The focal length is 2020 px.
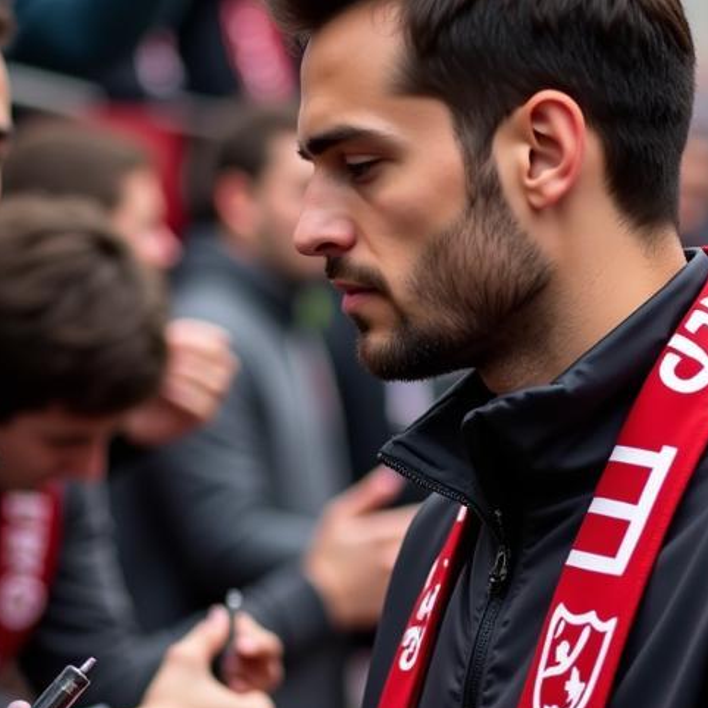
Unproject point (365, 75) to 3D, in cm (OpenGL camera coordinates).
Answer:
(1, 31, -227)

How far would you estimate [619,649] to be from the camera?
2010 millimetres

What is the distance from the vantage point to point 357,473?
6473 millimetres

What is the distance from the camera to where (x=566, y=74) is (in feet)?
7.30

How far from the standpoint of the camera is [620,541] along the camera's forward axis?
2080mm

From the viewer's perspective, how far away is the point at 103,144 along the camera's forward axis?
4987 mm

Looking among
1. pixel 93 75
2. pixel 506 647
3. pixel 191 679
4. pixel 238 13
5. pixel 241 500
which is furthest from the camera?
pixel 238 13

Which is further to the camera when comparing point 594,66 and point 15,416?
point 15,416

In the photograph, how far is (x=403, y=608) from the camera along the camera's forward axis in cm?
257

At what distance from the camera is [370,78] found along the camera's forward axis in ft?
7.44

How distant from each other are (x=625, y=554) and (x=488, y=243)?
389 mm

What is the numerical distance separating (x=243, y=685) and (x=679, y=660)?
5.45 feet

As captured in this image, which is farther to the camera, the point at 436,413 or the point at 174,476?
the point at 174,476

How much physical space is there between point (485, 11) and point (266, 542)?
2.93 metres

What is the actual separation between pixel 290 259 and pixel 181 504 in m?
0.98

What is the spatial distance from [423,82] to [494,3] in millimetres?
114

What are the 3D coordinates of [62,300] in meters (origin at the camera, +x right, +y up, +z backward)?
(-0.54, 0.10, -3.74)

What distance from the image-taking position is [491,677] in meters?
2.17

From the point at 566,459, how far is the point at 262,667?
145 centimetres

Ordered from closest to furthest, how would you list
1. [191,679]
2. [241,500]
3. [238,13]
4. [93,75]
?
1. [191,679]
2. [241,500]
3. [93,75]
4. [238,13]

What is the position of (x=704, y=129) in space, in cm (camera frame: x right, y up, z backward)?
(276, 176, -1601)

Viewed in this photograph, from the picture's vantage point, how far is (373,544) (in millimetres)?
4390

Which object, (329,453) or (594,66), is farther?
(329,453)
